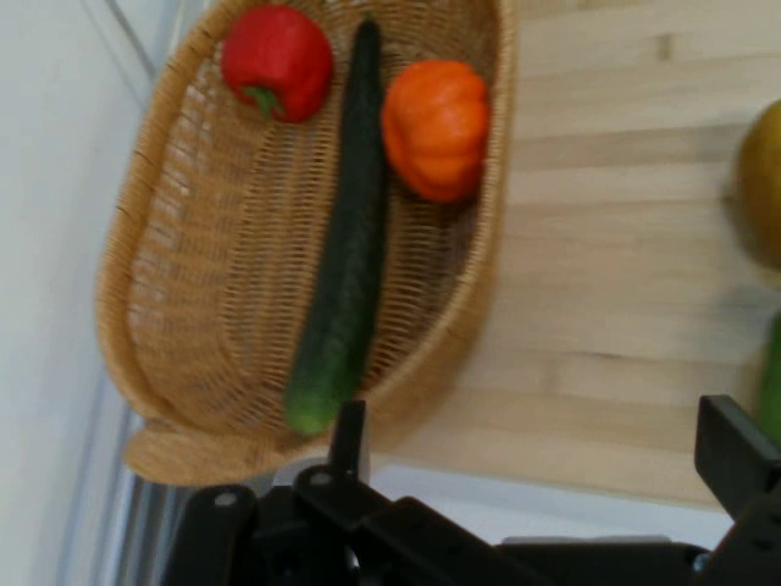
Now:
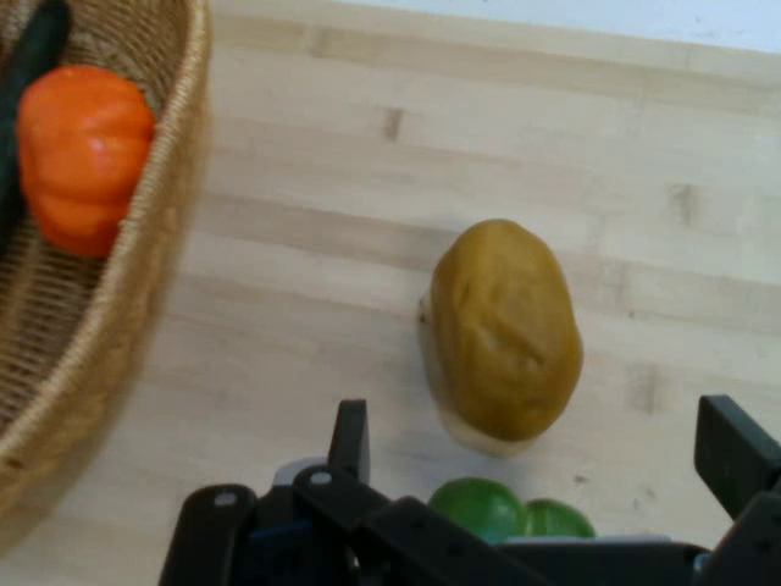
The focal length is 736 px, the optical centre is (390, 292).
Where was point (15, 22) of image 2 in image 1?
[336, 48]
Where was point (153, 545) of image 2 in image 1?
[539, 399]
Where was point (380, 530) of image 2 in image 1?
on the gripper
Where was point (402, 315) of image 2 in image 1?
[706, 200]
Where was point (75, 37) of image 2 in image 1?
[385, 47]
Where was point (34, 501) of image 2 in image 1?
[443, 381]
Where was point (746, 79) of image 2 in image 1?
out of view
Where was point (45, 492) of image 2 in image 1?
[449, 374]
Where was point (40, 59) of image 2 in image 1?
[372, 67]
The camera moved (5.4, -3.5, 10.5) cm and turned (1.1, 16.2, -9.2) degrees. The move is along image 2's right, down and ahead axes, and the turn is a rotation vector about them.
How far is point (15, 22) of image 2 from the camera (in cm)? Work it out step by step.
Same point in image 1: (336, 48)
Lens distortion: small
Without the rotation = (336, 48) rotated by (-1.1, -16.2, 9.2) degrees = (160, 28)
Shift in x = 160 - 15 = 145 px
Pixels from centre = 160 - 390 = -230 px
Depth = (focal length * move right - pixels from centre * move ahead) / shift = (736 * 5.4 - (-230) * 10.5) / 145 = (3974.4 - (-2415)) / 145 = 6389.4 / 145 = 44.1 cm
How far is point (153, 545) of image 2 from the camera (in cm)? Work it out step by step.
Same point in image 1: (539, 399)
Lens distortion: small
Without the rotation = (539, 399) rotated by (-1.1, -16.2, 9.2) degrees = (310, 418)
Shift in x = 310 - 153 = 157 px
Pixels from centre = 310 - 390 = -80 px
Depth = (focal length * move right - pixels from centre * move ahead) / shift = (736 * 5.4 - (-80) * 10.5) / 157 = (3974.4 - (-840)) / 157 = 4814.4 / 157 = 30.7 cm
